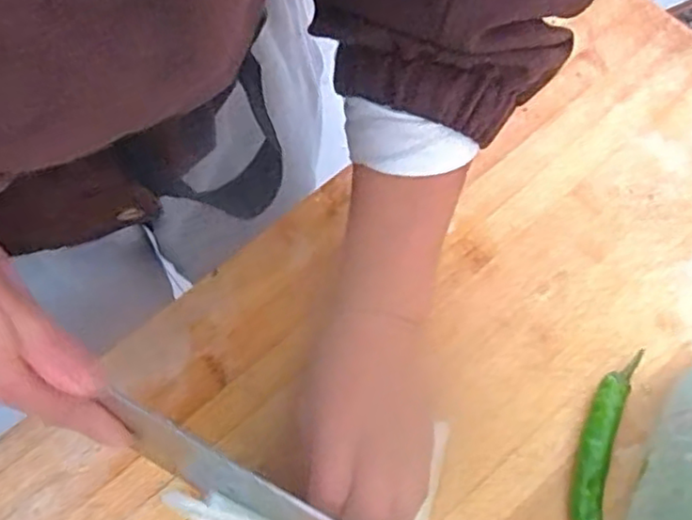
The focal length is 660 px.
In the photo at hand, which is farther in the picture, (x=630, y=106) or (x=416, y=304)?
(x=630, y=106)

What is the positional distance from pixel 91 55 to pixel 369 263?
17.8 cm

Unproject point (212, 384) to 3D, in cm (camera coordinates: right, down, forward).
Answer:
(-7.5, 7.0, 37.1)

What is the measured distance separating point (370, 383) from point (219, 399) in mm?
101

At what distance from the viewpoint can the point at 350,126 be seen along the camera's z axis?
12.50 inches

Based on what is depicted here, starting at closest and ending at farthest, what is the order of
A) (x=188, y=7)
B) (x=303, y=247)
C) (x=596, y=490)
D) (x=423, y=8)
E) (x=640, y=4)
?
(x=188, y=7) → (x=423, y=8) → (x=596, y=490) → (x=303, y=247) → (x=640, y=4)

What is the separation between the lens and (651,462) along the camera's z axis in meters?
0.305

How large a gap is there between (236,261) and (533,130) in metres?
0.203

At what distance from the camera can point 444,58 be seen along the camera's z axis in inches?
10.87

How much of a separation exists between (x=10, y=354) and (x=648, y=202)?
34.8cm

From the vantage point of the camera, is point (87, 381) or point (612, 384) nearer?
point (87, 381)

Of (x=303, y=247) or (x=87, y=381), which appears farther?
(x=303, y=247)

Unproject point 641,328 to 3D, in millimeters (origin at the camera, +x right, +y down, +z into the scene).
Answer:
(166, 39, 364)

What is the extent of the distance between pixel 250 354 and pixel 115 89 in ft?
0.713

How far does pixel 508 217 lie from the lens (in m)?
0.398

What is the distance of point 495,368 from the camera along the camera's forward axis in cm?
36.6

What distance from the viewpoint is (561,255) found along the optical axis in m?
0.388

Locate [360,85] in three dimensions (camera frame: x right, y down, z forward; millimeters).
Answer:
(7, -78, 300)

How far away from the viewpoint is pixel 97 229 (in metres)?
0.356

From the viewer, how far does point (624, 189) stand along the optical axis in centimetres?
39.7

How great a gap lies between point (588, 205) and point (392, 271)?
149 mm

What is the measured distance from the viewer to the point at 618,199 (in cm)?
39.6

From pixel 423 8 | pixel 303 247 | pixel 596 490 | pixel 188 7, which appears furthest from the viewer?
pixel 303 247
